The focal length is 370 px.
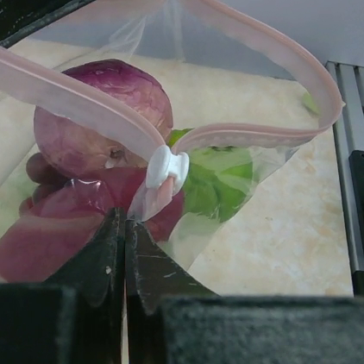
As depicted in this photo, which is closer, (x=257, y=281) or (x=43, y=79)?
(x=43, y=79)

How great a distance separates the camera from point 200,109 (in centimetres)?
56.7

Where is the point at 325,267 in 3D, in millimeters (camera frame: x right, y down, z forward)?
(148, 89, 421)

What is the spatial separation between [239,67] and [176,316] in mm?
667

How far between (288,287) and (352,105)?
0.34m

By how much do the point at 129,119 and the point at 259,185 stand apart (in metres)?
0.37

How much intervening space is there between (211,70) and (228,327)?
2.075 feet

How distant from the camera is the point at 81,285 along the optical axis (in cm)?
7.6

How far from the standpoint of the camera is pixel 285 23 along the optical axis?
637 mm

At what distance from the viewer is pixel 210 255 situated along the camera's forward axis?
40.9cm

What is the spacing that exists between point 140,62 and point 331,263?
43.4 cm

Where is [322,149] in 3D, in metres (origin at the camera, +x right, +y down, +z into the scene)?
(0.186, -0.046, 0.537)

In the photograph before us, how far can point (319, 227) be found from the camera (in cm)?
45.1

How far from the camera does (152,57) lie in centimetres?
65.7

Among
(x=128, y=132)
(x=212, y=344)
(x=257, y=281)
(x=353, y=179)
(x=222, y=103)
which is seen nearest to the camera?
(x=212, y=344)

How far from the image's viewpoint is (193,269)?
0.40 meters

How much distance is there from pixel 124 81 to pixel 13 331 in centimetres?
16.2

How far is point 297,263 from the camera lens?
41.8 centimetres

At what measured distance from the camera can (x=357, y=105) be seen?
0.61 meters

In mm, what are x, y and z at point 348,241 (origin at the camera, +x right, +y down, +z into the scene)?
(183, 67, 452)

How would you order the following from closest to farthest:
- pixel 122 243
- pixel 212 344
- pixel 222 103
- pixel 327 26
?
pixel 212 344 → pixel 122 243 → pixel 222 103 → pixel 327 26

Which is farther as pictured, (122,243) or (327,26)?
(327,26)

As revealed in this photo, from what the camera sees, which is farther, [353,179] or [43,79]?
[353,179]
